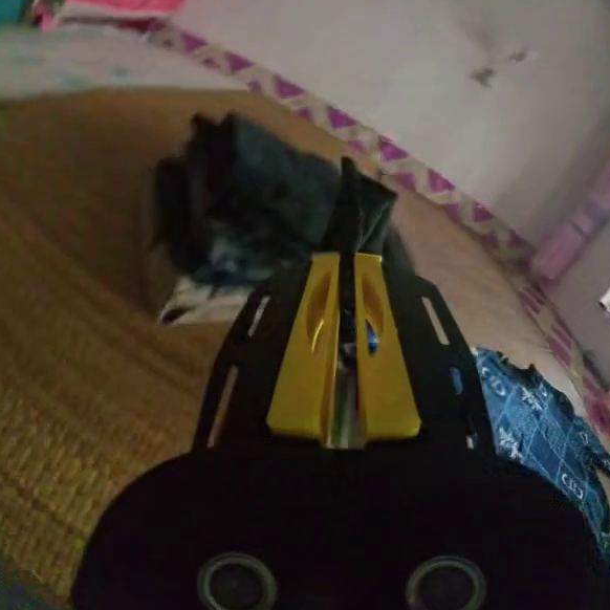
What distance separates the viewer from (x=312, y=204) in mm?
437

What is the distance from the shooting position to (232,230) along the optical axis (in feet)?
1.334

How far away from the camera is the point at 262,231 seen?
0.416 m

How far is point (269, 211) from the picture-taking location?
409 millimetres

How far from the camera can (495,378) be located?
766 mm

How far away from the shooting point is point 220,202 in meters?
0.394

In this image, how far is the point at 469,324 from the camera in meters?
0.931
